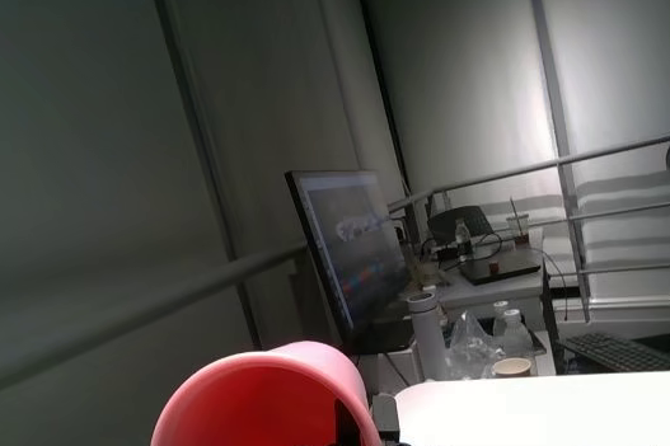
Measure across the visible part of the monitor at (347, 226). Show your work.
Actual span: about 35.2 cm
Edges: (328, 172), (378, 311)
Span in the image = sqrt((378 - 328)^2 + (311 - 172)^2) = 148 px
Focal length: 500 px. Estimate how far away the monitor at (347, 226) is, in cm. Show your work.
Depth = focal length * actual span / span in the image = 500 * 35.2 / 148 = 118.9 cm
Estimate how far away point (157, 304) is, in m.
0.78
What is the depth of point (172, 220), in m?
1.15
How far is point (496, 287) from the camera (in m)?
1.47
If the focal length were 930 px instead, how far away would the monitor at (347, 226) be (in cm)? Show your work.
Depth = focal length * actual span / span in the image = 930 * 35.2 / 148 = 221.2 cm
